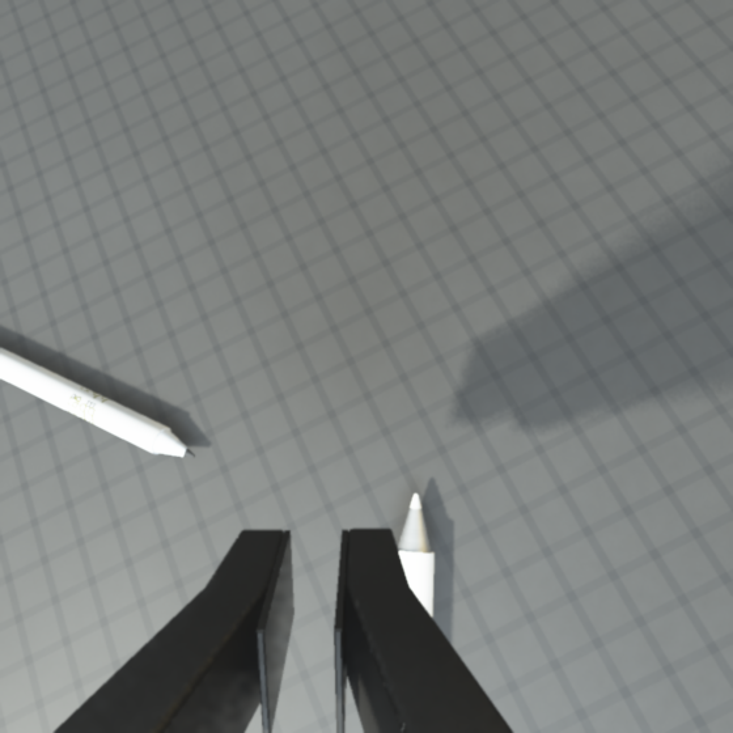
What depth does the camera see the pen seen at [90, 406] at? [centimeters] 17.6
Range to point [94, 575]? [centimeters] 17.0
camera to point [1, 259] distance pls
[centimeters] 20.7
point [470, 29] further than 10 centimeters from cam yes
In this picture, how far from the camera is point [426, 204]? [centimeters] 18.9
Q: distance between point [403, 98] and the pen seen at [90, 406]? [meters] 0.159
